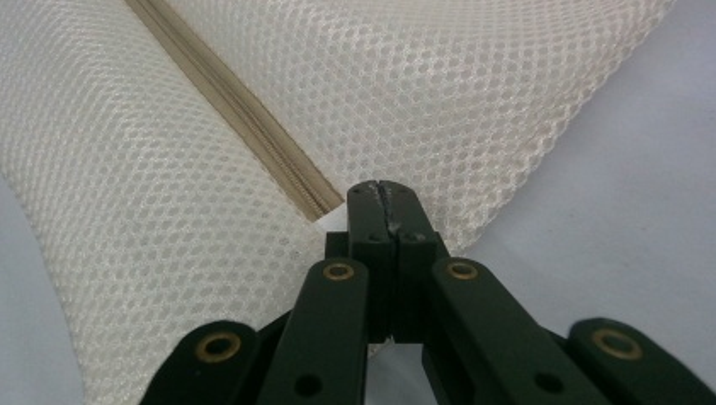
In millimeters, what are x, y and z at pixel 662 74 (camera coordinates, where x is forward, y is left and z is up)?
(121, -100, 42)

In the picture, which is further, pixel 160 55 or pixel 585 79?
pixel 160 55

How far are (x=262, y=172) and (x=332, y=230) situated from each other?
0.095 ft

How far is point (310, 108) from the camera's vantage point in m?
0.111

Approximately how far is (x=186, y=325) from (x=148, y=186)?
4.1 centimetres

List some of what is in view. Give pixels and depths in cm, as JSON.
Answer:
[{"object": "tan zipper", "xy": [227, 92], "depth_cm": 13.2}]

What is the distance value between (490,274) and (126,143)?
10.7cm

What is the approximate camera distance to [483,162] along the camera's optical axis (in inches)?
3.67

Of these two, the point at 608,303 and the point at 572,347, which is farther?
the point at 608,303

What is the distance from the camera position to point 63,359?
118mm

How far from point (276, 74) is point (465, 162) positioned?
0.223 ft

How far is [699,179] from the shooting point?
10.5 centimetres

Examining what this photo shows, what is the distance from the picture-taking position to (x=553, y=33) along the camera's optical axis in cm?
9.7

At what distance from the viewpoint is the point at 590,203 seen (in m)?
0.108

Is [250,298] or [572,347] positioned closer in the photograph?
[572,347]

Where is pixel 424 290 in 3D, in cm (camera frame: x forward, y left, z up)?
(7.4, -1.3, -1.7)

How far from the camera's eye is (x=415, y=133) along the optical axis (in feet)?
0.318

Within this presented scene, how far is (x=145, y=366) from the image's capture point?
83mm
